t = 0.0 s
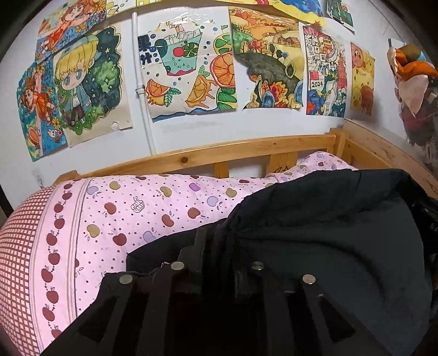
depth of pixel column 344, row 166 0.345 m
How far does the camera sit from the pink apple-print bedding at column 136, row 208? 0.225 m
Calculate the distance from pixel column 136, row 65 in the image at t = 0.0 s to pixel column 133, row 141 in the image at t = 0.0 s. 0.232 m
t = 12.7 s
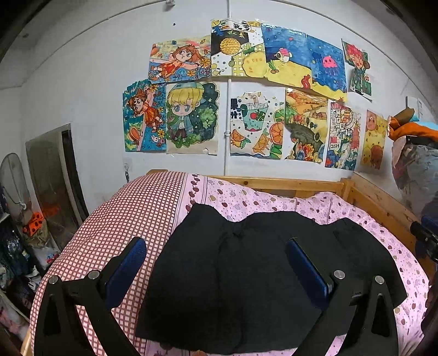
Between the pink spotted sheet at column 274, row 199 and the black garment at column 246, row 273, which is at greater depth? the pink spotted sheet
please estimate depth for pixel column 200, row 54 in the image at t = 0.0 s 0.355 m
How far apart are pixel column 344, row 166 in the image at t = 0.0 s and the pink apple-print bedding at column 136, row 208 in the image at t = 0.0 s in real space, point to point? 0.466 m
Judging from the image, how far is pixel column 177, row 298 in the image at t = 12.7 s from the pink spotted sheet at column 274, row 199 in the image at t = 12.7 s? 0.491 m
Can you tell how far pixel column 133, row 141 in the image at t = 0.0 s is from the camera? 0.456 m
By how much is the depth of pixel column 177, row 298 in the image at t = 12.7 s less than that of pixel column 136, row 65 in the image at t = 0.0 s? 0.157 m
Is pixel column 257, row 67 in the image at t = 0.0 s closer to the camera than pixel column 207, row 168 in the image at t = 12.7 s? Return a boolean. true
